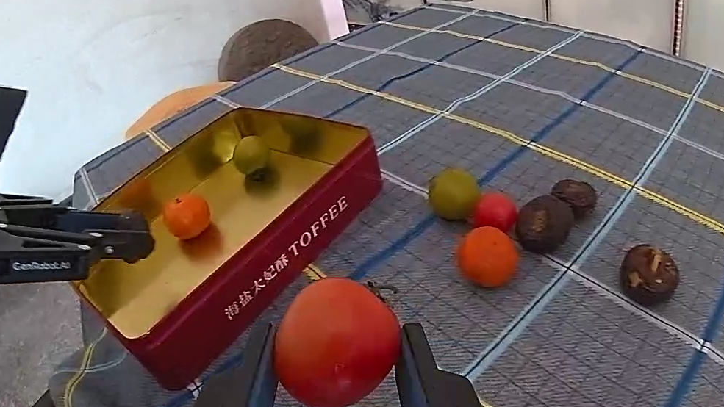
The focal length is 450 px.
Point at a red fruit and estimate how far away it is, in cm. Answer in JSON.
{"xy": [495, 210], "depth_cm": 28.3}
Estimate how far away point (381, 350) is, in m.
0.102
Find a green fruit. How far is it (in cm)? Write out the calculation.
Location: (455, 190)
Edge pixels: (453, 168), (453, 220)
Span in the image = 220 − 168 = 52 px
Actual span ≈ 3.6 cm
Distance = focal length × actual span ÷ span in the image = 450 × 3.6 ÷ 52 = 31.2 cm
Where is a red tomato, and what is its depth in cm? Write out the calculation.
Location: (337, 343)
Edge pixels: (289, 392), (377, 297)
Span in the image = √((377 − 289)² + (392 − 297)²) = 129 px
Actual span ≈ 3.1 cm
Distance = focal length × actual span ÷ span in the image = 450 × 3.1 ÷ 129 = 10.8 cm
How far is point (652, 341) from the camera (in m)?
0.205
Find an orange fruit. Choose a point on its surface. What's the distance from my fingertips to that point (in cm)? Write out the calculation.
Where the fingertips would meet: pixel (339, 345), depth ≈ 12.9 cm
Orange fruit: pixel (487, 256), depth ≈ 25.3 cm
Forward = object depth − fingertip depth = 25.3 − 12.9 = 12.4 cm
Right of the fingertips ≈ 8.7 cm
Down from the fingertips ≈ -1.6 cm
Distance = √(forward² + right² + down²) = √(12.4² + 8.7² + (-1.6)²) = 15.2 cm
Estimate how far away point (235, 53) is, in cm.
168.3
